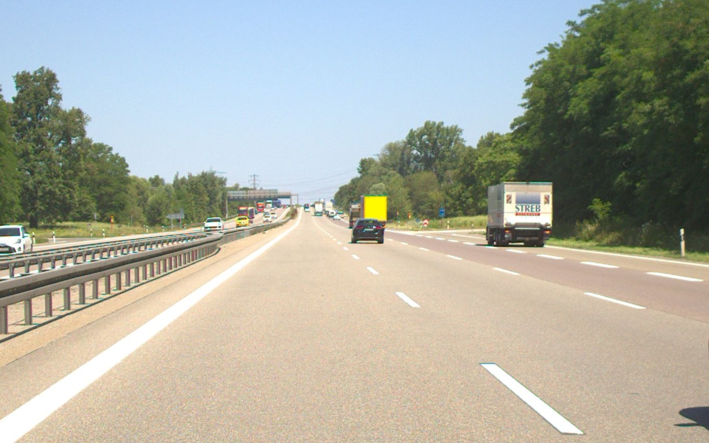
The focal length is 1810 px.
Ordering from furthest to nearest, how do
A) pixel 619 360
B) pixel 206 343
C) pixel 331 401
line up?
pixel 206 343 > pixel 619 360 > pixel 331 401

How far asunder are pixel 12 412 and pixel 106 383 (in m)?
2.35

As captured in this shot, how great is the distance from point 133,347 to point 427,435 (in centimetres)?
832

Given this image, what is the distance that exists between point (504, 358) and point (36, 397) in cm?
619

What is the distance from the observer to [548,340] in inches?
881

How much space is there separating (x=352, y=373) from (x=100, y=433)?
514cm

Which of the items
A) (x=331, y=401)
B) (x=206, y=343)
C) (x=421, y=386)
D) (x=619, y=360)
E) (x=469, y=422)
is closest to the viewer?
(x=469, y=422)

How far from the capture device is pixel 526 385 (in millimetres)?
16342

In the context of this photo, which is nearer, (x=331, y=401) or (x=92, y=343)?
(x=331, y=401)

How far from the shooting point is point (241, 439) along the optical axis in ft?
40.4

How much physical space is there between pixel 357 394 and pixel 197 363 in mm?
3587

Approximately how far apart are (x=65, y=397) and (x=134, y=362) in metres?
3.61

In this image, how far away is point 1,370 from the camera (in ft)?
57.5

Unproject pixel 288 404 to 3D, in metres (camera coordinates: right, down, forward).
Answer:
(-0.54, 1.48, 14.68)

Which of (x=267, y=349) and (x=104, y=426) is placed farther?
(x=267, y=349)

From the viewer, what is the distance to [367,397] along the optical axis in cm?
1515

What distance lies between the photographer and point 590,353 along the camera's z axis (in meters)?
20.3

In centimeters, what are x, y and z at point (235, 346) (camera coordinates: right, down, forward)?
(-137, 142, 2073)

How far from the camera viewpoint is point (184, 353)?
1963 centimetres

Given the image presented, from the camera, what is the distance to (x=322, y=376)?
1707 centimetres

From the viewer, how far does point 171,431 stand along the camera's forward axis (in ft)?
41.6

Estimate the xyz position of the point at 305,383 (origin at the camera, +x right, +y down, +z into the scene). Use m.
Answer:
(-0.45, 1.46, 16.40)

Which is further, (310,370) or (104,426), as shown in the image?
(310,370)
